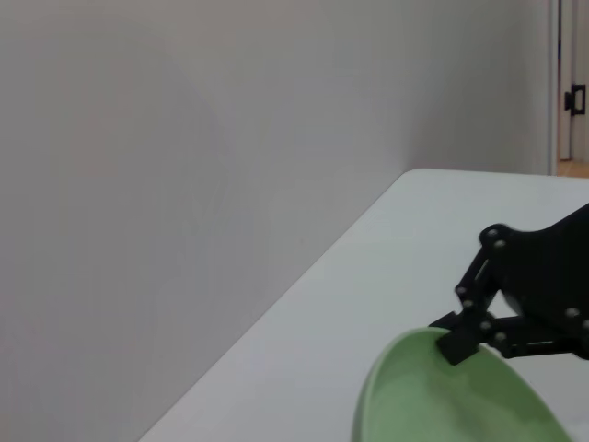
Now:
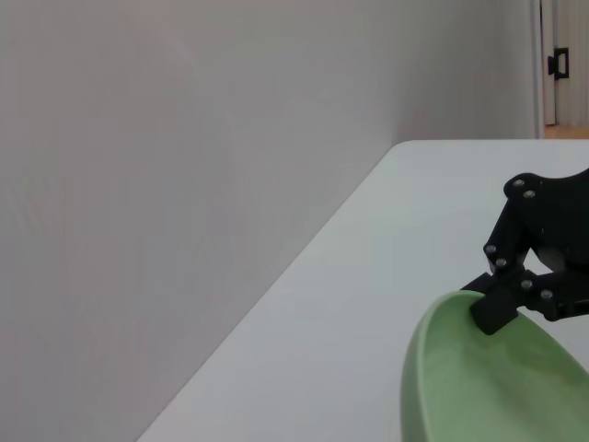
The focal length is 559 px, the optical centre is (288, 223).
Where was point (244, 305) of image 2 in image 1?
[246, 319]
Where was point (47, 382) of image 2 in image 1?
[55, 380]
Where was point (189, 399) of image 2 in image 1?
[187, 406]
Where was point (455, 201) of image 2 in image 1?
[457, 232]
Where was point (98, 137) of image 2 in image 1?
[121, 153]
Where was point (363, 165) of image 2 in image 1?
[372, 190]
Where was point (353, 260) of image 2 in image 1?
[355, 282]
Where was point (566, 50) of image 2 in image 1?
[583, 87]
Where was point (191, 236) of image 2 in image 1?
[201, 250]
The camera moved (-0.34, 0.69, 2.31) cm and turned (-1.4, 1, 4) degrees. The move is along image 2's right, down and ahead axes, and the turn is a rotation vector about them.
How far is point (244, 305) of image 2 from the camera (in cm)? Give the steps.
Same point in image 1: (246, 319)
Lens distortion: small
Corrected for the turn = (246, 319) rotated by (1.4, -1, -4) degrees = (243, 308)
Parallax in y = 308 - 305 = 3 px, too small to triangulate
Estimated depth ~ 55.8 cm
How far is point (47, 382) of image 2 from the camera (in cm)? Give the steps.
Same point in image 1: (55, 380)
Lens distortion: small
Corrected for the turn = (55, 380) rotated by (1.4, -1, -4) degrees = (56, 383)
Parallax in x = 56 - 47 = 9 px, too small to triangulate
Estimated depth ~ 37.7 cm
